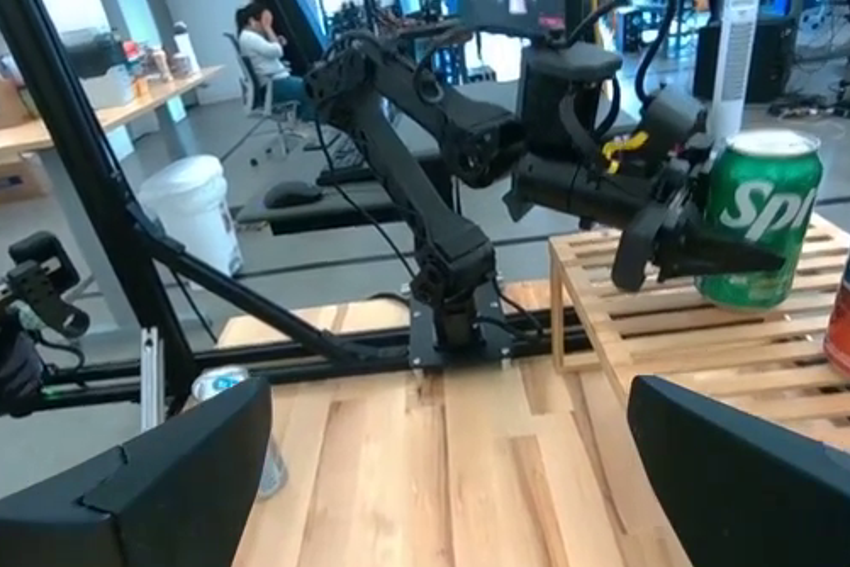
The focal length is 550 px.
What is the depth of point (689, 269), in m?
0.396
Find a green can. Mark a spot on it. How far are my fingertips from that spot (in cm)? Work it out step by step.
Where the fingertips would meet: pixel (456, 395), depth ≈ 10.9 cm
Green can: pixel (769, 168), depth ≈ 35.3 cm
Forward = object depth - fingertip depth = 35.3 - 10.9 = 24.4 cm
Right of the fingertips ≈ 22.7 cm
Down from the fingertips ≈ -10.5 cm
Straight-line distance = √(forward² + right² + down²) = √(24.4² + 22.7² + (-10.5)²) = 34.9 cm
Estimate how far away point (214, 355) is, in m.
0.752
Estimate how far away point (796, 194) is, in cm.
35.3
